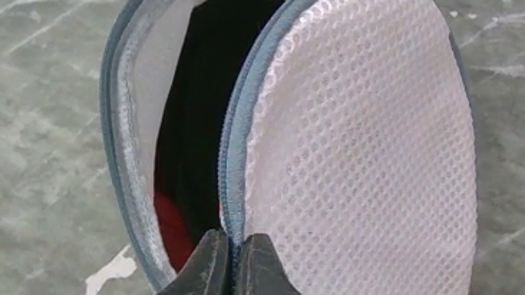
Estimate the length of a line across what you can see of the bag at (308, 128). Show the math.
Actual span ~ 13.1 cm
Opposite edges: (103, 128), (472, 128)
Span in the image = 472 - 103 = 369 px
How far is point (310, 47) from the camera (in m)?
0.159
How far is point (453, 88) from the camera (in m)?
0.220
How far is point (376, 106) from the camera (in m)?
0.183
